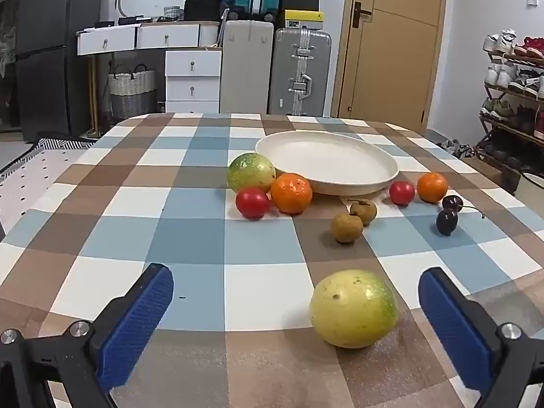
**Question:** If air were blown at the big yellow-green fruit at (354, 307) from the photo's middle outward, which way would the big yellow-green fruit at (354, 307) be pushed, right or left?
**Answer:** Right

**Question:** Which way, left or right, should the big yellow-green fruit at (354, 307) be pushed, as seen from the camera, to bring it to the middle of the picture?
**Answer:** Left

